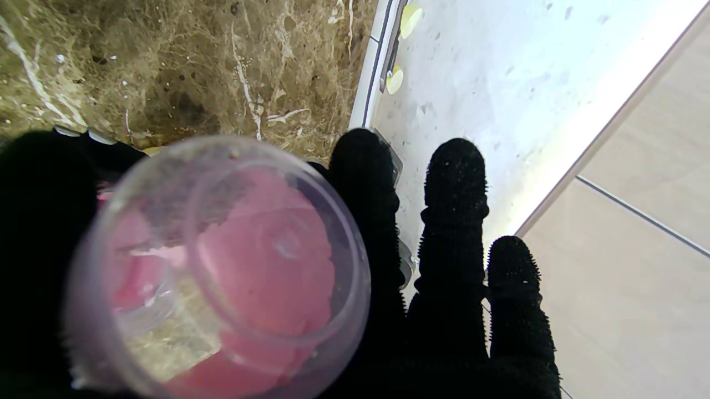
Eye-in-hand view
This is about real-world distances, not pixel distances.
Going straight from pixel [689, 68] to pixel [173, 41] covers 0.46 m.
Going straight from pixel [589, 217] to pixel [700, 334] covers 0.15 m.
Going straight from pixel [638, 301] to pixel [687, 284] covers 0.05 m.
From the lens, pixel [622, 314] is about 0.33 m away.
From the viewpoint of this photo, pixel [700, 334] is 0.29 m away.
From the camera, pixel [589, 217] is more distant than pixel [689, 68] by 0.09 m.
